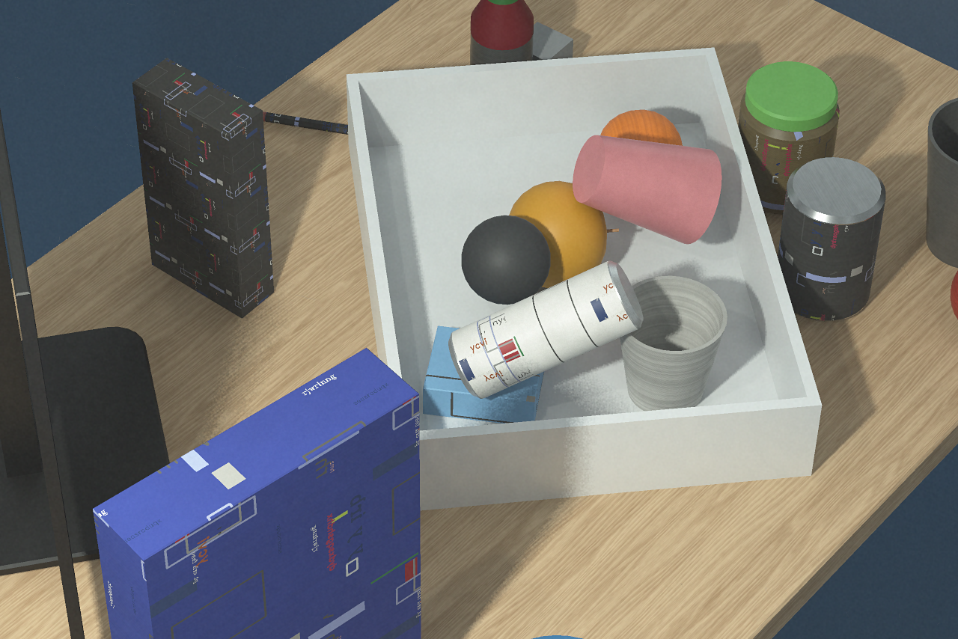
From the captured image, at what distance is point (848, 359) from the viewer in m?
1.97

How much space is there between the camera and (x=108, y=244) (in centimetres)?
204.6

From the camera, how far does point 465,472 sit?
1832 mm

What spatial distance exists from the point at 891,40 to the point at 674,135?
0.29 metres

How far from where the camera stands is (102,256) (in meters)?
2.04

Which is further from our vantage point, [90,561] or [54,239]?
[54,239]

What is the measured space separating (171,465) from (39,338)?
0.50 meters

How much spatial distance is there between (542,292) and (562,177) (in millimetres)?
266

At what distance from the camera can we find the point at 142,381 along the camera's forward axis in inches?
75.89

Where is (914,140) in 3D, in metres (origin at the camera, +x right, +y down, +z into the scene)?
(0.360, -0.148, 2.145)

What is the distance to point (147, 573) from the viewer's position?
1.45 m

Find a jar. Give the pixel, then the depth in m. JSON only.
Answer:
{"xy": [786, 125], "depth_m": 2.010}

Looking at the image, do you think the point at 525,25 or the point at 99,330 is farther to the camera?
the point at 525,25

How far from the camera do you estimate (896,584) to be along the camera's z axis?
2970 mm

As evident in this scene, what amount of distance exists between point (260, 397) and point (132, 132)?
5.376 feet

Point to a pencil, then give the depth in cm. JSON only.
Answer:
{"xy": [305, 123], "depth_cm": 214.2}

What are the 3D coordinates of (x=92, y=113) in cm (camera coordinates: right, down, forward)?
(-52.7, -28.1, 353.7)

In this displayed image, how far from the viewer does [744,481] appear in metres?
1.88

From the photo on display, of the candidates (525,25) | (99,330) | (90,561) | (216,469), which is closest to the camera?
(216,469)
